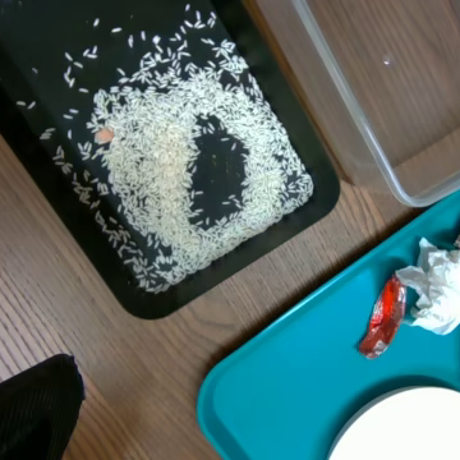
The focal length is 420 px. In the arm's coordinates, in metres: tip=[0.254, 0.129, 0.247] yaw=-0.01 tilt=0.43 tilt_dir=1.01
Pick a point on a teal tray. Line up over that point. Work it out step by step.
Teal tray: pixel (284, 391)
Going straight down, the gripper lands at: (206, 243)
Error right in the picture ≈ 0.067 m
Error up in the picture ≈ -0.134 m
Picture right, in the arm's axes = (cos(yaw), sin(yaw)) = (cos(-0.01), sin(-0.01)) = (1.000, -0.010)
Picture up, in the arm's axes = (-sin(yaw), cos(yaw)) = (0.010, 1.000)
Move = error right × picture right + error up × picture up = 0.067 × (1.000, -0.010) + (-0.134) × (0.010, 1.000) = (0.066, -0.135) m
New position = tip + move = (0.254, 0.129) + (0.066, -0.135) = (0.320, -0.006) m
Distance to move = √(0.066² + (-0.135)²) = 0.150 m
Already lined up (within 0.02 m)? 0.150 ≥ 0.02, so no
